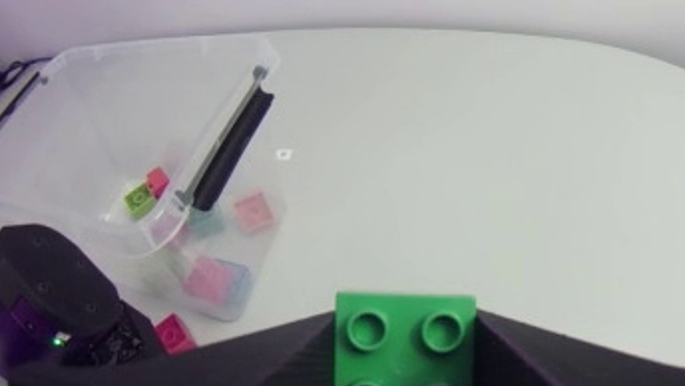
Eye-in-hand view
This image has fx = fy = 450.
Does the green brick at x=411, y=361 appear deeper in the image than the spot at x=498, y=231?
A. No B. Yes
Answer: A
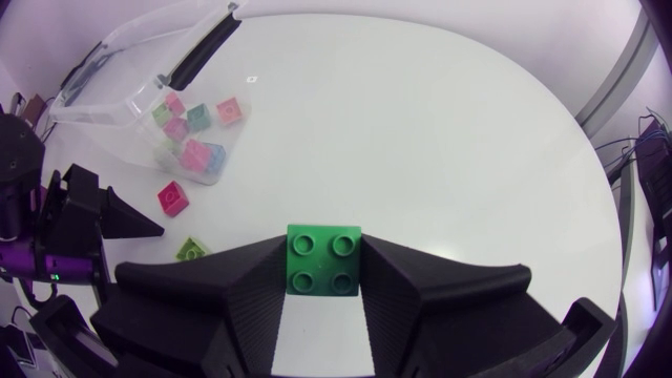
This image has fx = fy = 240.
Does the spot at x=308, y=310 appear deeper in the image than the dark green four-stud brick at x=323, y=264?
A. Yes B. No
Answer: A
